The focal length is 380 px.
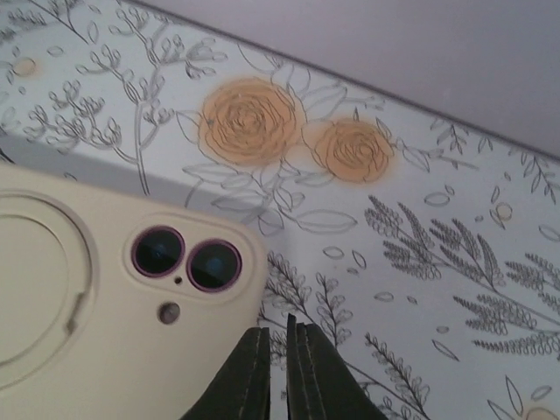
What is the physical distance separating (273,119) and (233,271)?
6.3 centimetres

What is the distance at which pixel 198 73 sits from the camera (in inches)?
5.98

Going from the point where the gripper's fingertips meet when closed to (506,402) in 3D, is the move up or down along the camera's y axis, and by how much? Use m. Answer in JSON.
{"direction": "down", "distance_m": 0.022}

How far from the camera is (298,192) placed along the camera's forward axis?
13.3 cm

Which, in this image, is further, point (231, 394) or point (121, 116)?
point (121, 116)

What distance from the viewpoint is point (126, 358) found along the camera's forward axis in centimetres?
10.1

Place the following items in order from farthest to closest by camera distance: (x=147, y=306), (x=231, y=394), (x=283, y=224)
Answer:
(x=283, y=224)
(x=147, y=306)
(x=231, y=394)

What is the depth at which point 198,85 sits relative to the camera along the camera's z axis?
15.0 cm

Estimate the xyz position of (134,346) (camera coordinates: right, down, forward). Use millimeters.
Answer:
(-40, 37, 102)

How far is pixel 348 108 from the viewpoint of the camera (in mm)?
146

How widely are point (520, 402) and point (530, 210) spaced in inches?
2.49

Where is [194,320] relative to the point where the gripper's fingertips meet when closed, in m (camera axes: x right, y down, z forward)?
(-0.026, -0.004, 0.010)

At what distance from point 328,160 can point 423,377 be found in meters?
0.078

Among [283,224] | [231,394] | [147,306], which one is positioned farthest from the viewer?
[283,224]

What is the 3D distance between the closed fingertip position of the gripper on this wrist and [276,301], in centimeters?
2.6

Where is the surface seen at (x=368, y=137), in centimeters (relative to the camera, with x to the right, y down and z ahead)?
(3.3, -2.7, 14.2)

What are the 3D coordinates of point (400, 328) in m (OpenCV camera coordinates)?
(0.038, 0.037, 0.117)

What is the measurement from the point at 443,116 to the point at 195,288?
113mm

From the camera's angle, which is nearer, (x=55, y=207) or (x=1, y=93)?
(x=55, y=207)

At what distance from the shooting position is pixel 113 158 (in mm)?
138

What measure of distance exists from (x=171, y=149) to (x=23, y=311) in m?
0.070

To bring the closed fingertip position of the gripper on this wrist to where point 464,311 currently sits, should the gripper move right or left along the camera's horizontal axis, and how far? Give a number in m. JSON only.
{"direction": "right", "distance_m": 0.057}

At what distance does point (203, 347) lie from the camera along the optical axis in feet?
0.337

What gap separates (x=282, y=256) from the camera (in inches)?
4.92

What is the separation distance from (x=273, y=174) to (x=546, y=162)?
0.331 feet

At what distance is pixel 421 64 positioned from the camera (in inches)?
5.37
